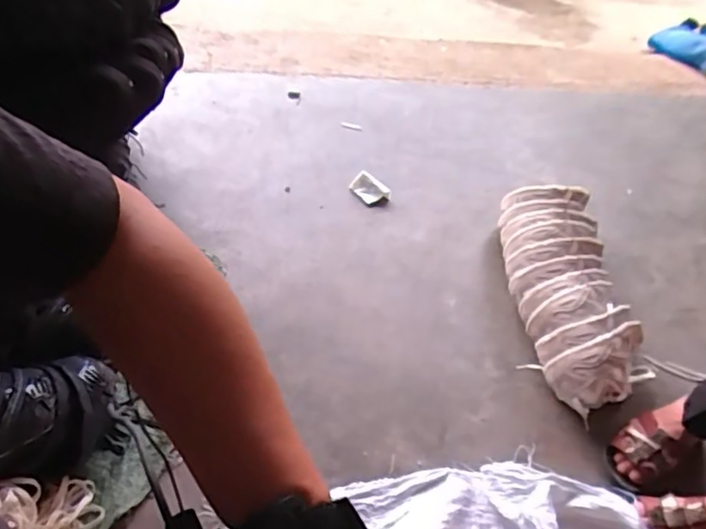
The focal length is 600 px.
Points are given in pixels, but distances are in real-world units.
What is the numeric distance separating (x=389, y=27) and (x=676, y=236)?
1.063 metres

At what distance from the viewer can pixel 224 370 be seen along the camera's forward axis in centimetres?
32.0

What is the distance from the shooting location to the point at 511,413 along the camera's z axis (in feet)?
3.507

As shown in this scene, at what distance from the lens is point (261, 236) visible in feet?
4.174

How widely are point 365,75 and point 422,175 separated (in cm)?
50.3

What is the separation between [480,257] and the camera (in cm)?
135.6

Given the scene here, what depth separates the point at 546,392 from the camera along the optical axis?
1.104 m

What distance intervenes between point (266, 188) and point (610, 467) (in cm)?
87.9

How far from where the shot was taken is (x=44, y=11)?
0.806m

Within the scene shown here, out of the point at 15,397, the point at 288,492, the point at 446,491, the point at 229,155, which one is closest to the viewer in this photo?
the point at 288,492

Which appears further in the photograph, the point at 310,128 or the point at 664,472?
the point at 310,128

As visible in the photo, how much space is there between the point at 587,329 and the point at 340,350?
0.429 m

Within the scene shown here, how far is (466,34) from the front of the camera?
2200mm

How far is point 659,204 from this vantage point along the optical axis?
154.1cm

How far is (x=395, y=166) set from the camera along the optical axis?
1488mm

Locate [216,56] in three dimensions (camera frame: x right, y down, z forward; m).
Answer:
(-0.406, -0.619, 1.742)

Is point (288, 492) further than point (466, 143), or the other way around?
point (466, 143)

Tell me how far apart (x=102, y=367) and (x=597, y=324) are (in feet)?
2.674

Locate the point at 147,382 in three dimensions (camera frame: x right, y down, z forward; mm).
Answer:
(-117, 67, 332)

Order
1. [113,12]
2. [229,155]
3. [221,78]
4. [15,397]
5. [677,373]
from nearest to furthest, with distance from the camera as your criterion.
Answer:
[15,397] → [113,12] → [677,373] → [229,155] → [221,78]

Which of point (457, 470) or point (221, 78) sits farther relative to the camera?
point (221, 78)

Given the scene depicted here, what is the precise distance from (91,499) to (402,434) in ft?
1.625

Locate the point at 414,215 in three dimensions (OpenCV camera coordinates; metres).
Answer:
(0.141, -0.115, 1.404)
